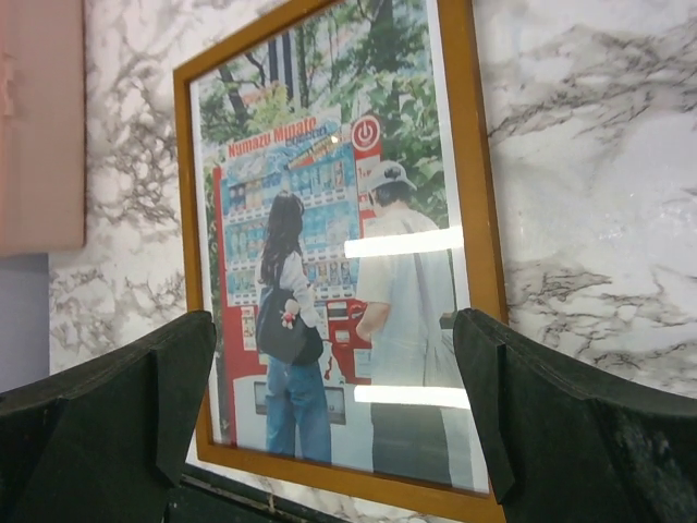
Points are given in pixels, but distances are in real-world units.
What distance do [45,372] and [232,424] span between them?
1.705ft

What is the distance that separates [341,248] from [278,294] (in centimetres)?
8.5

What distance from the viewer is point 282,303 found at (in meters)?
0.40

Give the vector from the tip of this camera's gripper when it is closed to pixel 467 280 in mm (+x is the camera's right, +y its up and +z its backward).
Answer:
(88, 8, -151)

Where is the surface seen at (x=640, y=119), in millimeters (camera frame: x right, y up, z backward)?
(174, 87, -254)

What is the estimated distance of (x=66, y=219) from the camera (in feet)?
1.99

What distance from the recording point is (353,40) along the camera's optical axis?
355mm

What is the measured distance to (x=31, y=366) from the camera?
73.4cm

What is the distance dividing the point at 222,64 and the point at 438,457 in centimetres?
42.6

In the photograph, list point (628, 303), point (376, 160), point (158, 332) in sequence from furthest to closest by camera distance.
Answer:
point (376, 160)
point (628, 303)
point (158, 332)

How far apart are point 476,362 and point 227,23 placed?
477mm

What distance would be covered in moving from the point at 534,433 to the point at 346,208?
0.29 meters

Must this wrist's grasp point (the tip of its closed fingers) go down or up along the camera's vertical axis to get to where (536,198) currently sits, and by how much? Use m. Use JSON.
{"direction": "up", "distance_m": 0.063}

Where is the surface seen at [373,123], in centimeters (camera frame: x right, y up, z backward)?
(1.7, 11.3, -34.4)

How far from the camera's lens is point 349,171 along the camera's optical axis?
357 mm

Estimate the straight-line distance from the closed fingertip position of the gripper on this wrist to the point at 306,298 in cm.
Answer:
24.1

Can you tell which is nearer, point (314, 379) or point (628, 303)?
point (628, 303)

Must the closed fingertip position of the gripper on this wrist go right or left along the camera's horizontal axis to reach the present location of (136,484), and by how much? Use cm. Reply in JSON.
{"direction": "left", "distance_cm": 4.2}

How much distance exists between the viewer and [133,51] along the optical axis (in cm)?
56.8

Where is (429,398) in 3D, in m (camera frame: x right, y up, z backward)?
(0.059, -0.102, -0.324)

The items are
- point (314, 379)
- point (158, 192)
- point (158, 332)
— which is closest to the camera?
point (158, 332)

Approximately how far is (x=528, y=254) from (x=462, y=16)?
171 mm

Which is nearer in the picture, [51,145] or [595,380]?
[595,380]

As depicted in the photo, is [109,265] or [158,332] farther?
[109,265]

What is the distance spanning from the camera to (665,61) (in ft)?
0.81

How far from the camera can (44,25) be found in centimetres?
58.7

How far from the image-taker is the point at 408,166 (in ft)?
1.07
